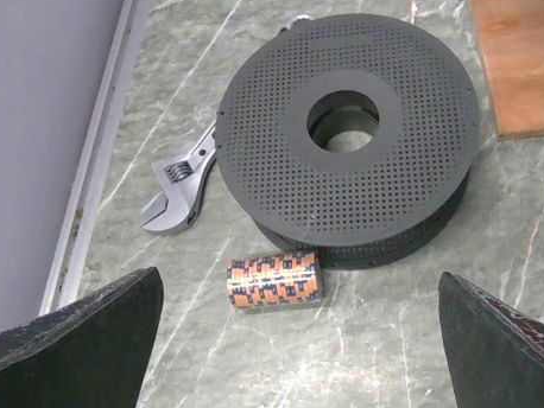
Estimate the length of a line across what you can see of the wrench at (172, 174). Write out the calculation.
Physical span: about 5.0 cm
Endpoints: (153, 169), (205, 184)
Span in the image = sqrt((205 - 153)^2 + (184 - 169)^2) = 54 px
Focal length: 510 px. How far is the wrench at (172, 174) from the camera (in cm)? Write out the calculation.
Distance = focal length * physical span / span in the image = 510 * 5.0 / 54 = 47.2 cm
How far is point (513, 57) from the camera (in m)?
0.443
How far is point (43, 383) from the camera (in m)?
0.085
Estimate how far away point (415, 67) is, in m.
0.392
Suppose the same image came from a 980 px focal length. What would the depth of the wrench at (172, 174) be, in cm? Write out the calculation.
Distance = focal length * physical span / span in the image = 980 * 5.0 / 54 = 90.7 cm
